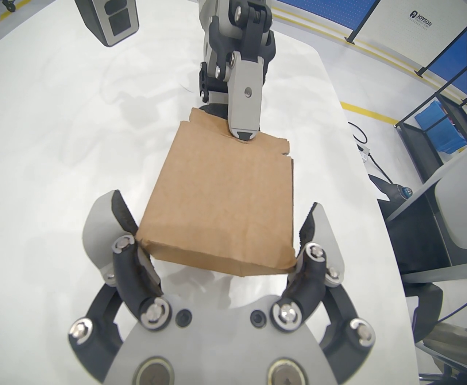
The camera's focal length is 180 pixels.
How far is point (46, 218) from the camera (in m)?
0.137
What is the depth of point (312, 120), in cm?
29.8
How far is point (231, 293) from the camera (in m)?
0.149
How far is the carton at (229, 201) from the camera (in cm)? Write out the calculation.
Actual span ≈ 8.0 cm
Opposite edges: (158, 177), (292, 223)
Span in the image = √((292 - 158)² + (223 - 177)²) = 142 px
Depth = focal length × actual span / span in the image = 180 × 8.0 / 142 = 10.1 cm
